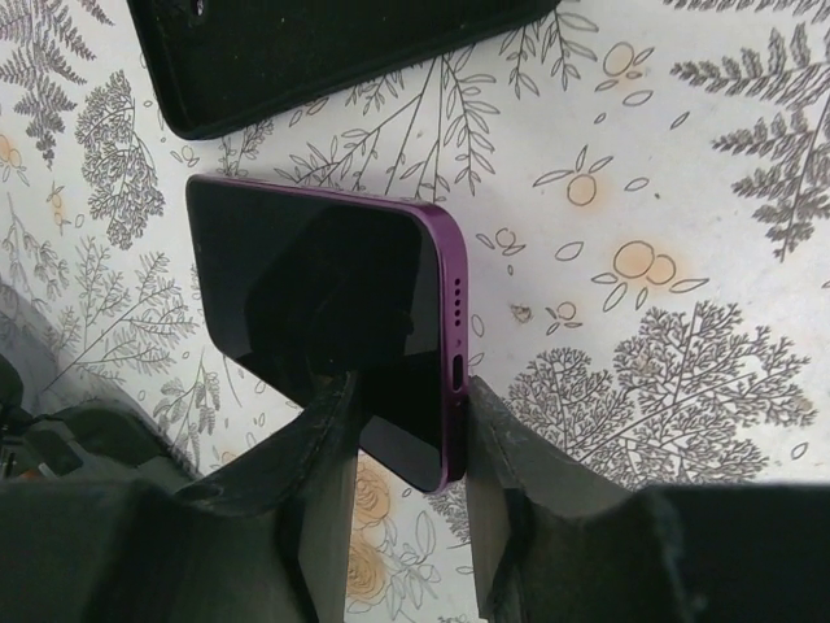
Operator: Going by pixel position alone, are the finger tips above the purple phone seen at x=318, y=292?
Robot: No.
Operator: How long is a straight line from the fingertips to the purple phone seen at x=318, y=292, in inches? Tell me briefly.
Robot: Approximately 1.7 inches.
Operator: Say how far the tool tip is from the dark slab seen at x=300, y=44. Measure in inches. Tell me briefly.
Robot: About 4.5 inches.
